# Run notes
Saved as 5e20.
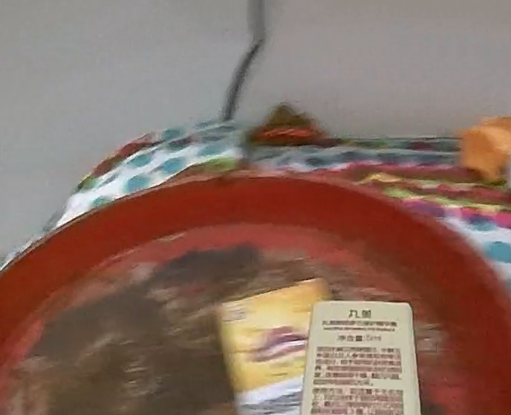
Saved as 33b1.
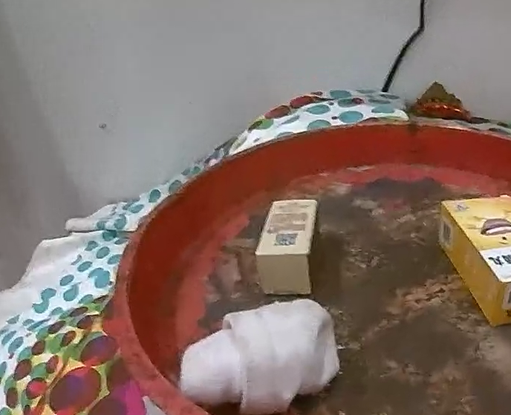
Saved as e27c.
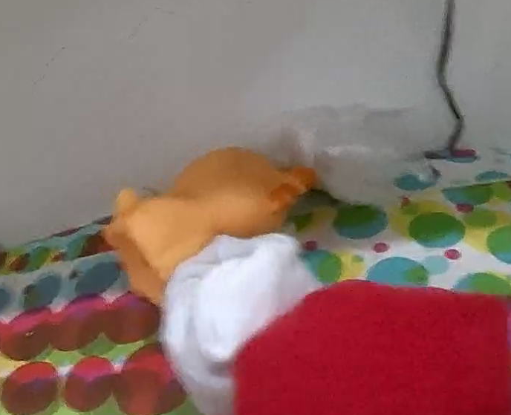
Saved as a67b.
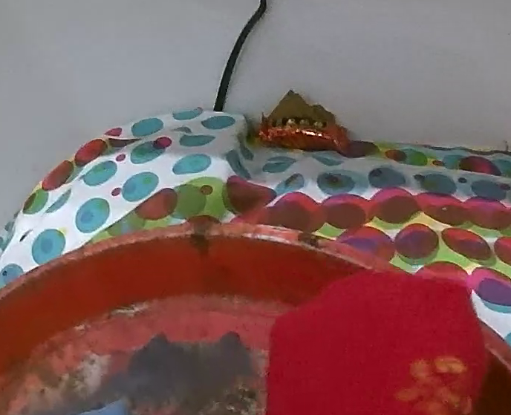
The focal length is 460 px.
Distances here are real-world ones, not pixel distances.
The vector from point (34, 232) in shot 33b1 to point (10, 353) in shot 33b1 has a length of 0.587 m.
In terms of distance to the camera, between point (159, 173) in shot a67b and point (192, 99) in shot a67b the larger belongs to point (192, 99) in shot a67b.
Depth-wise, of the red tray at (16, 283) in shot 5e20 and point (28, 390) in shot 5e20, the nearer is point (28, 390) in shot 5e20.
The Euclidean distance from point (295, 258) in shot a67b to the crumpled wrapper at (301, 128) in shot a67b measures 0.151 m.
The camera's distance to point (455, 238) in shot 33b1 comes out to 0.246 m.
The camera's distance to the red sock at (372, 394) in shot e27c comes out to 0.074 m.
